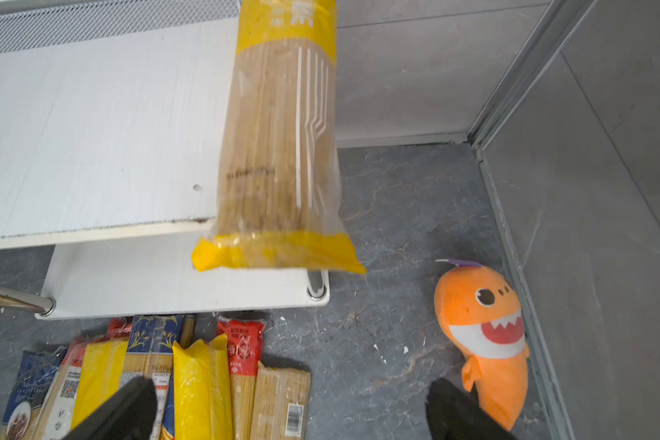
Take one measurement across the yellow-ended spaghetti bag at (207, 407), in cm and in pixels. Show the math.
True span ≈ 7.6 cm
Endpoints: (174, 409), (230, 407)
Span in pixels = √((230 - 174)² + (409 - 407)²) = 56 px
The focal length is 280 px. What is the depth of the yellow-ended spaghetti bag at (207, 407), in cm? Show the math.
Distance from the camera = focal length · true span / span in pixels = 280 · 7.6 / 56 = 38.0 cm
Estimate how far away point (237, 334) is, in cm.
45.8
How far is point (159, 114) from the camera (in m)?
0.226
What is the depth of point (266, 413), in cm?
41.6
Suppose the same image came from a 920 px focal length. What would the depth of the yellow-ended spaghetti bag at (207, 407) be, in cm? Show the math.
Distance from the camera = focal length · true span / span in pixels = 920 · 7.6 / 56 = 124.9 cm
